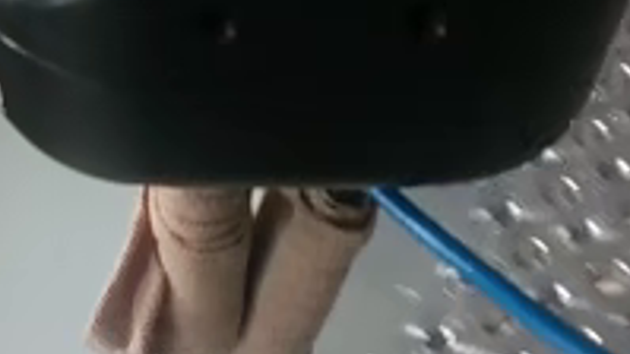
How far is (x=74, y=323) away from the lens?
3.685 ft

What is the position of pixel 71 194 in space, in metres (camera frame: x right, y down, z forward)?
(-0.320, 0.021, 1.245)

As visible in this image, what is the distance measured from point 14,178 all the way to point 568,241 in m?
1.142

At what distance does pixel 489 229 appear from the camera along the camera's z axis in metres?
0.259

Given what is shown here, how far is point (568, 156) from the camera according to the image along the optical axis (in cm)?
26.7

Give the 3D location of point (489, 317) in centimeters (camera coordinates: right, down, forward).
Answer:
(4.3, 3.5, 24.3)

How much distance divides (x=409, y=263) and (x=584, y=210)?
0.147 ft

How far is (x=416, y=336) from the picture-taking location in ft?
0.802

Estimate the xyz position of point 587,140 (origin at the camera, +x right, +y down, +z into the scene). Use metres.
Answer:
(0.071, -0.009, 0.269)

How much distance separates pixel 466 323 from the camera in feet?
0.799

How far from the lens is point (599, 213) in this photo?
0.834 ft

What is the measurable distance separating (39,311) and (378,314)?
0.971 m

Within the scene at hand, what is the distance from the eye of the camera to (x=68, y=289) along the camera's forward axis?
3.787 feet

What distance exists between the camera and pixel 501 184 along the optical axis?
26.6 centimetres

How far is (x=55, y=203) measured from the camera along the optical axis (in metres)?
1.241
